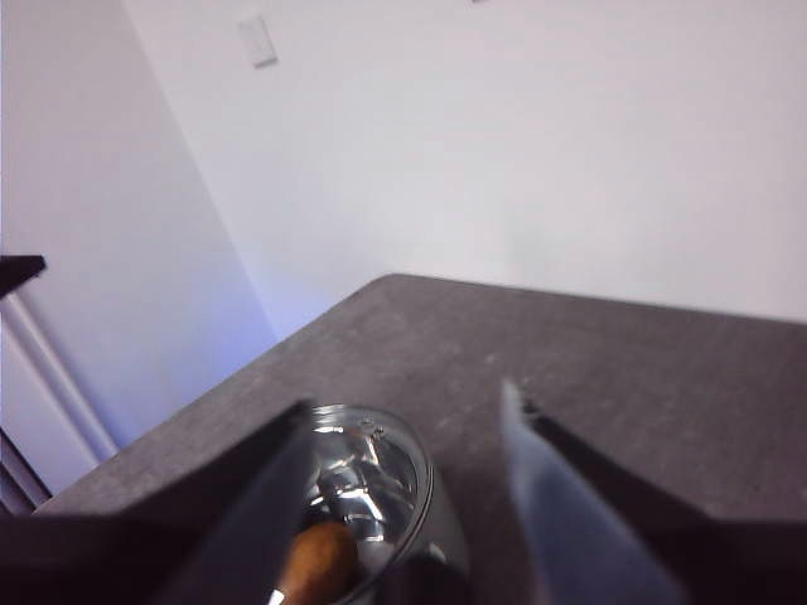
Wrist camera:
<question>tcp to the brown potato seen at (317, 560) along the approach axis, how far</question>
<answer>Roughly 243 millimetres ahead of the tips.</answer>
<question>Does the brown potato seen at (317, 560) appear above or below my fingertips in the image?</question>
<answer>In the image, the brown potato seen at (317, 560) is below the fingertips.</answer>
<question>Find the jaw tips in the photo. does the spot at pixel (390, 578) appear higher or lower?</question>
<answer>In the photo, the spot at pixel (390, 578) appears lower than the jaw tips.</answer>
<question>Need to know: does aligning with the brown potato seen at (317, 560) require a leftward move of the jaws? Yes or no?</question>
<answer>yes</answer>
